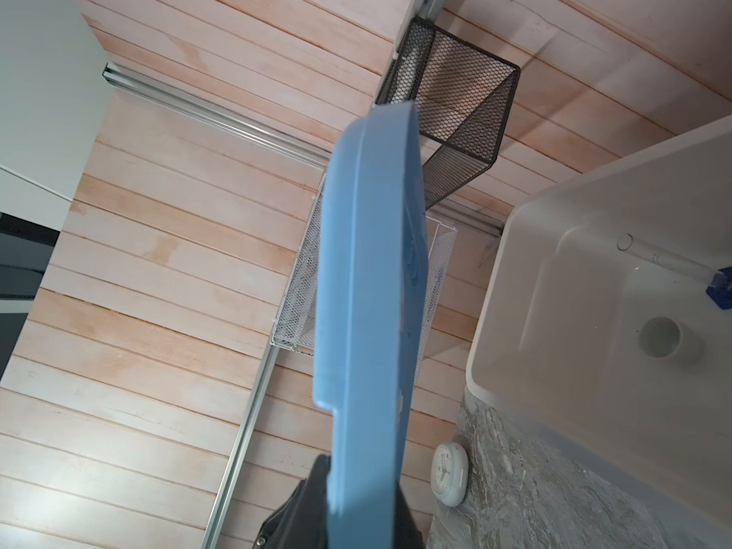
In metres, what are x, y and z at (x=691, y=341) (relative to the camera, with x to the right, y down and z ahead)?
(0.318, 0.061, 0.354)

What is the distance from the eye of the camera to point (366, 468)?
0.209ft

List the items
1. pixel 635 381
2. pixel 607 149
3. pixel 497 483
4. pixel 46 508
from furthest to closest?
1. pixel 46 508
2. pixel 497 483
3. pixel 607 149
4. pixel 635 381

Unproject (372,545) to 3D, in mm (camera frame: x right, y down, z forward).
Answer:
(1, 46, 62)

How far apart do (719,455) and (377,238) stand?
1.432ft

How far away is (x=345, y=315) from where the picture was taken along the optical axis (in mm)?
66

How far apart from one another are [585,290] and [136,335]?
822mm

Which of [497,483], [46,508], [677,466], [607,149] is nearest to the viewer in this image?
[677,466]

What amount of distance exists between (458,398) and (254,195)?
660 mm

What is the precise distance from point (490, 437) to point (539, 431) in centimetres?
37.4

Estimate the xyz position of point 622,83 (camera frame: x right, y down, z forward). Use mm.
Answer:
(298, -209, 417)

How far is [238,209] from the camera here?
77.0 cm

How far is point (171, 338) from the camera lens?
28.57 inches

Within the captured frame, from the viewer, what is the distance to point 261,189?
782 millimetres

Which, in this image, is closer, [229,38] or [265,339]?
[229,38]

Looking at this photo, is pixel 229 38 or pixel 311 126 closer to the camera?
pixel 229 38

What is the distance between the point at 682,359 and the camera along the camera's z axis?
1.232 ft

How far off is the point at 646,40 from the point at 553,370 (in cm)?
34.9

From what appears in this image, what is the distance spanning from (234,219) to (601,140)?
68.8 cm

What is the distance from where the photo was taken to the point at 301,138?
77.7cm

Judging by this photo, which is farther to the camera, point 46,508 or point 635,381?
point 46,508

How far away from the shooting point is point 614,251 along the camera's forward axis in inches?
17.52

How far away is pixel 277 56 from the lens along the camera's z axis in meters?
0.558
